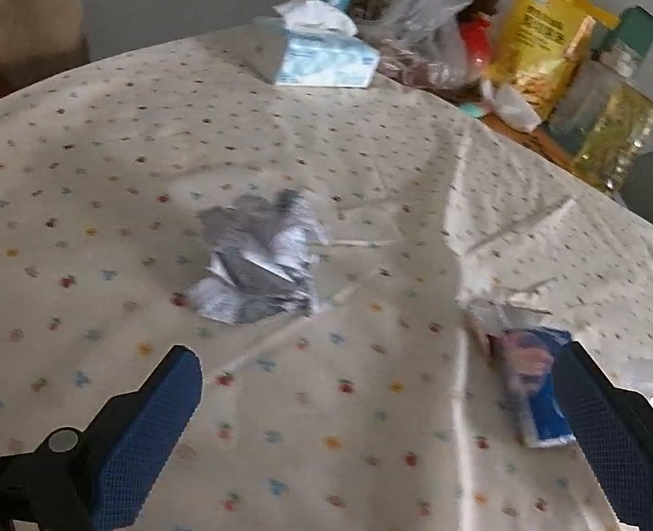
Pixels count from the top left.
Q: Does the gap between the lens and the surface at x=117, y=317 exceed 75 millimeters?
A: Yes.
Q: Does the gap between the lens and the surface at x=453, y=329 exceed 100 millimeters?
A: Yes.
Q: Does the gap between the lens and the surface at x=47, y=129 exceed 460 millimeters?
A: No.
